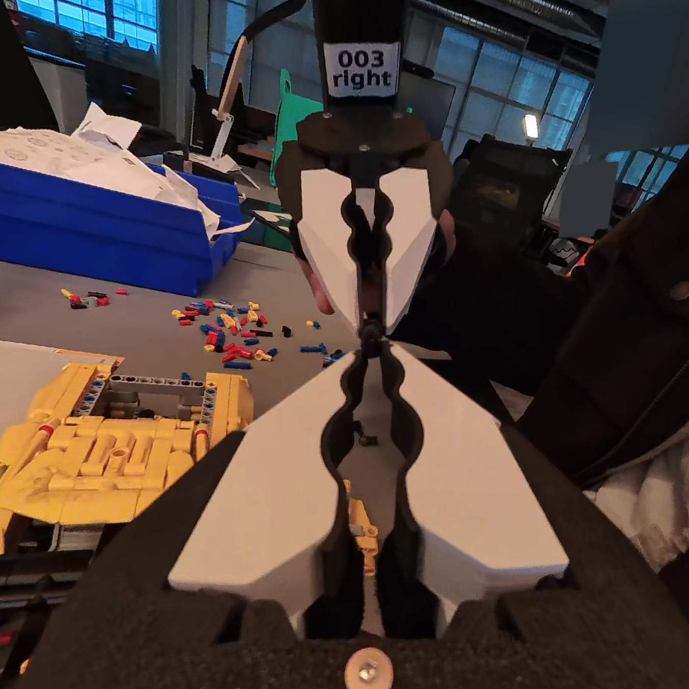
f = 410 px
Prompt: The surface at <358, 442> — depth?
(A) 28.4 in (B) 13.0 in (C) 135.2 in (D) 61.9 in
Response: B

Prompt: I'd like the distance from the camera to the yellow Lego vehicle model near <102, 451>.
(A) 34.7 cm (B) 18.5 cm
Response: B

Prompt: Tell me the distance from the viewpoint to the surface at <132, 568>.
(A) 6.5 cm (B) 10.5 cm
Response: A

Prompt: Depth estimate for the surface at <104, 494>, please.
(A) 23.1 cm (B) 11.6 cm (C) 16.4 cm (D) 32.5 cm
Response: C

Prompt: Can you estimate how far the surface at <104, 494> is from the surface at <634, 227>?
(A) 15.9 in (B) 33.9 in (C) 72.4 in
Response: A

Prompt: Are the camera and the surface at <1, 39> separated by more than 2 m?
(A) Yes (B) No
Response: B

